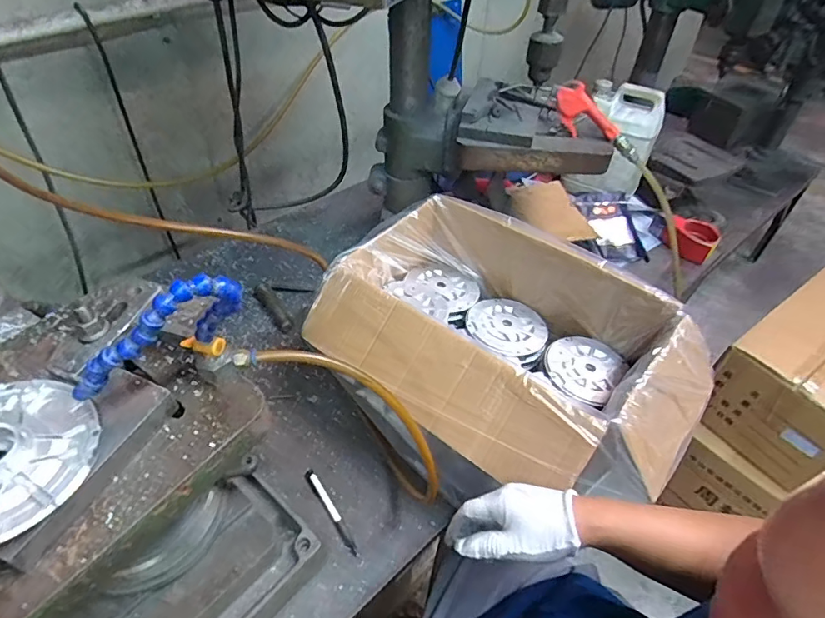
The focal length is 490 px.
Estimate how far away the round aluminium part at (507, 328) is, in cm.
82.7
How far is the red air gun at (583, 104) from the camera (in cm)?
82.7
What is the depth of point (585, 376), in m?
0.761
